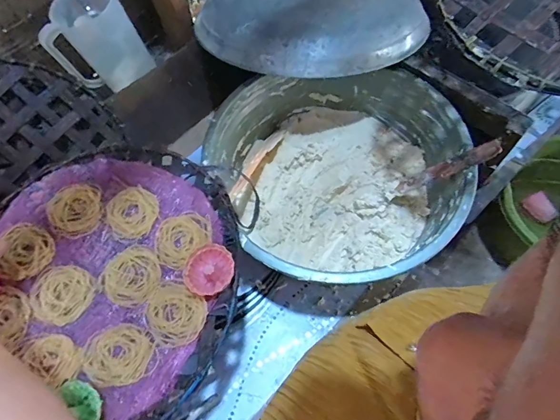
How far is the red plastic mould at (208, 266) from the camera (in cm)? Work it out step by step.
Edge pixels: (208, 244), (208, 296)
Physical span: about 6.4 cm
Span in pixels = 296 - 244 = 52 px
Focal length: about 380 px
Depth = focal length * physical span / span in pixels = 380 * 6.4 / 52 = 46.8 cm
